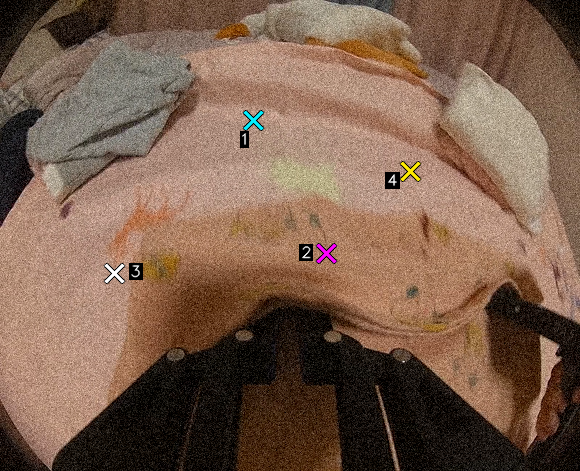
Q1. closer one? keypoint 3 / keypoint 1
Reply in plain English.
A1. keypoint 3

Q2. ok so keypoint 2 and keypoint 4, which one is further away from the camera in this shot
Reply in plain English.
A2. That's keypoint 4.

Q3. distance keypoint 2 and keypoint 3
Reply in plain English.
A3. roughly 6.2 inches

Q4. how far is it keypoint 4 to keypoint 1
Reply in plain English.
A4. ~8.2 inches

